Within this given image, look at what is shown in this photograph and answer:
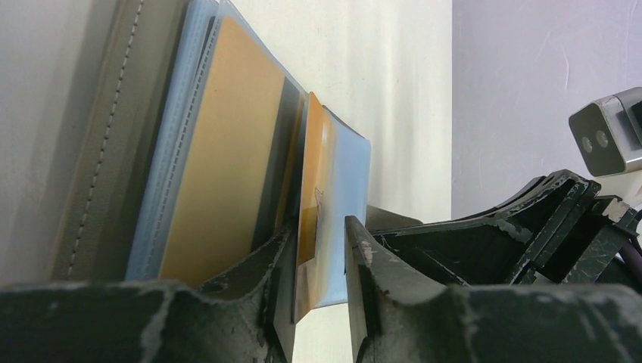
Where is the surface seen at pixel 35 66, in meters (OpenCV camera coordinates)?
(-0.064, -0.026, 0.072)

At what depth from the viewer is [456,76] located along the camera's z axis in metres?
0.579

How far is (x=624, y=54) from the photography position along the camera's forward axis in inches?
18.39

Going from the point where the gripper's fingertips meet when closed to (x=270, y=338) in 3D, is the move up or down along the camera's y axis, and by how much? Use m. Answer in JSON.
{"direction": "down", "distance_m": 0.018}

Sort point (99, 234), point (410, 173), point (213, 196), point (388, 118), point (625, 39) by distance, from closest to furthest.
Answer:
point (99, 234) → point (213, 196) → point (388, 118) → point (410, 173) → point (625, 39)

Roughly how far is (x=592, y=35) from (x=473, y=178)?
27.1 centimetres

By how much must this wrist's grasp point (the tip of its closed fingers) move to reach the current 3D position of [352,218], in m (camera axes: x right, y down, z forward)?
(0.013, -0.003, -0.011)

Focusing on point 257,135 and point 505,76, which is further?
point 505,76

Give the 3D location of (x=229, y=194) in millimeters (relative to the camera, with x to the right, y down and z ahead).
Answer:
(-31, 4, 104)

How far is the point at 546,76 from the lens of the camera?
515 mm

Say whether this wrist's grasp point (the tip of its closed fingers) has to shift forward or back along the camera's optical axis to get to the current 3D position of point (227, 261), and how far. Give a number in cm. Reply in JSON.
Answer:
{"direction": "back", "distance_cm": 4.6}

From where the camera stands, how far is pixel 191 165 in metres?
0.091

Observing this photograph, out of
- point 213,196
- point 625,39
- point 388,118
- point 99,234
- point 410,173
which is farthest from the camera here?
point 625,39

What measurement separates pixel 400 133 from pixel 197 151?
23.4 cm

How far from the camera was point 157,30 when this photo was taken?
0.290 ft

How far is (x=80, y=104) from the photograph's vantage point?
0.259 feet

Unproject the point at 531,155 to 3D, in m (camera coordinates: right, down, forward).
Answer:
(0.338, -0.045, 0.534)

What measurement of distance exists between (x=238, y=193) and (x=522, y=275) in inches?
5.61

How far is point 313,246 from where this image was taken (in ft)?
0.471

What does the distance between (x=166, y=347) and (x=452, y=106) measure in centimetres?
57.7

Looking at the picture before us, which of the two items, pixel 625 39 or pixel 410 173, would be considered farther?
pixel 625 39

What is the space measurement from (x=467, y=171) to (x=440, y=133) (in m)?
0.162

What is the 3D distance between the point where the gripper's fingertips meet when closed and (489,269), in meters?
0.097

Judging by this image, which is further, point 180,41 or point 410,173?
point 410,173

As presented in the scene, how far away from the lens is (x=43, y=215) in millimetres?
73

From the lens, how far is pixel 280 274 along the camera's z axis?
88 millimetres

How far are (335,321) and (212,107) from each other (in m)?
0.152
